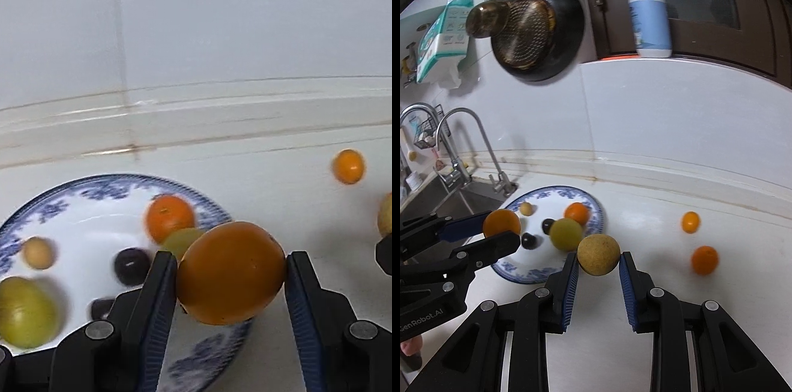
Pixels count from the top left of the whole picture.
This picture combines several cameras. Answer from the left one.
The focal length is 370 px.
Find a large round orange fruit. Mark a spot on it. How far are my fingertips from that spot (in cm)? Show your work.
Where the fingertips would meet: at (229, 263), depth ≈ 13.1 cm
Large round orange fruit: at (230, 271), depth ≈ 10.9 cm
Forward = object depth - fingertip depth = 10.9 - 13.1 = -2.2 cm
Right of the fingertips ≈ 0.0 cm
Down from the fingertips ≈ -0.3 cm
Straight-line distance = √(forward² + right² + down²) = √((-2.2)² + 0.0² + (-0.3)²) = 2.2 cm
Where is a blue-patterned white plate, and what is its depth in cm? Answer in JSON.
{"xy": [90, 192], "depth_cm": 31.8}
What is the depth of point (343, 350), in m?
0.075
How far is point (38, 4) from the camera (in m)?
0.277
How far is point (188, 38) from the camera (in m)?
0.339
